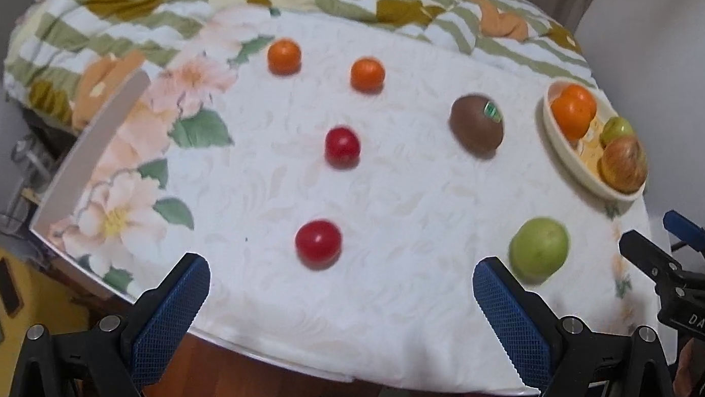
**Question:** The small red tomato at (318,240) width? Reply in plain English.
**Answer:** The true width of the small red tomato at (318,240) is 3.3 cm.

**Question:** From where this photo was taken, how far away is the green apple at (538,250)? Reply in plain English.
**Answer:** The image puts the green apple at (538,250) at a depth of 20.8 cm.

